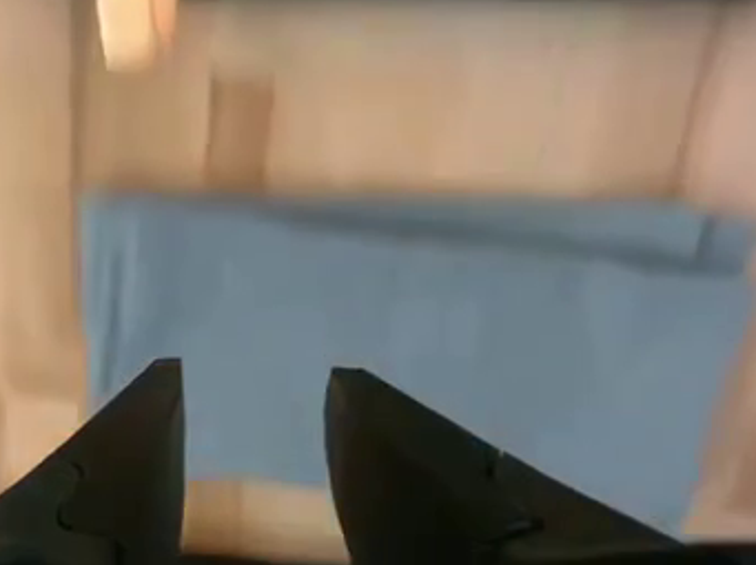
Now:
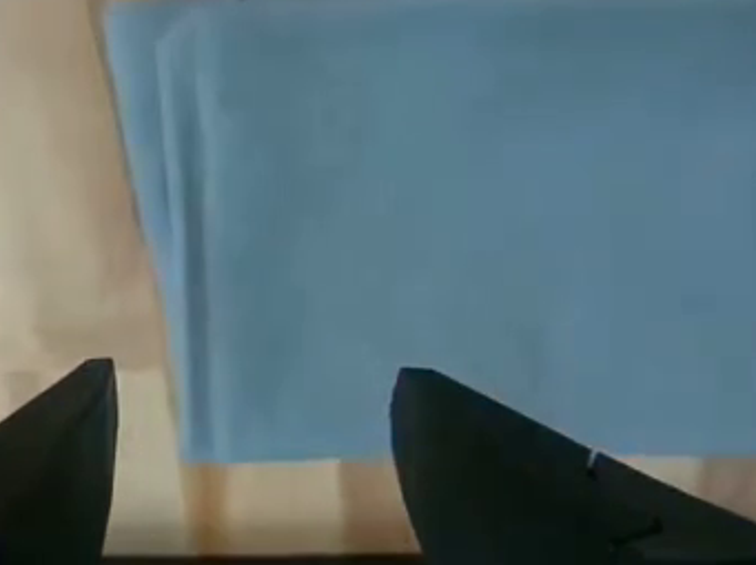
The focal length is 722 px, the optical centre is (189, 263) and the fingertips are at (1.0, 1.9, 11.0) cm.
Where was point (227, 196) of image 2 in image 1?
[135, 308]
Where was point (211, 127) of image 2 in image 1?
[134, 271]
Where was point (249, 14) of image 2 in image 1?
[162, 213]
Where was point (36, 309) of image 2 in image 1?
[6, 351]
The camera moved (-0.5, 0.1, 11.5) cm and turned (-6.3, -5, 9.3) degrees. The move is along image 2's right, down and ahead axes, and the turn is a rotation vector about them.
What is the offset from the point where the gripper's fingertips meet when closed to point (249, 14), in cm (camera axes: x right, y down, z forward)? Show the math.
Same point in image 1: (162, 213)
Lens distortion: small
With the camera's turn undone = (162, 213) rotated by (6.3, 5, -9.3) degrees = (211, 133)
Disparity in y = 133 - 14 = 119 px
Pixels from centre = 133 - 263 = -130 px
Depth = (focal length × move down - pixels from centre × move ahead) / disparity = (722 × 0.1 - (-130) × 11.5) / 119 = (72.2 - (-1495)) / 119 = 1567.2 / 119 = 13.2 cm
Right of the camera = (x - centre x) × depth / focal length = (249 - 189) × 13.2 / 722 = 1.1 cm
Down from the camera = (y - centre y) × depth / focal length = (14 - 263) × 13.2 / 722 = -4.6 cm
From the fingertips = (right, down, depth) - fingertips = (1.1, -4.6, 13.2) - (1.0, 1.9, 11.0) = (0.1, -6.5, 2.2) cm
Would the fingertips close on that exact spot? no
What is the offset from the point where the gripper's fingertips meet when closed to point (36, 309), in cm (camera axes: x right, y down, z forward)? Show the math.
Same point in image 1: (6, 351)
Lens distortion: small
With the camera's turn undone = (6, 351) rotated by (6.3, 5, -9.3) degrees = (83, 293)
Disparity in x = 83 - 36 = 47 px
Pixels from centre = 83 - 189 = -106 px
Depth = (focal length × move right - pixels from centre × move ahead) / disparity = (722 × (-0.5) - (-106) × 11.5) / 47 = (-361 - (-1219)) / 47 = 858 / 47 = 18.3 cm
Right of the camera = (x - centre x) × depth / focal length = (36 - 189) × 18.3 / 722 = -3.9 cm
Down from the camera = (y - centre y) × depth / focal length = (309 - 263) × 18.3 / 722 = 1.2 cm
From the fingertips = (right, down, depth) - fingertips = (-3.9, 1.2, 18.3) - (1.0, 1.9, 11.0) = (-4.9, -0.7, 7.3) cm
Would the fingertips close on that exact spot? no
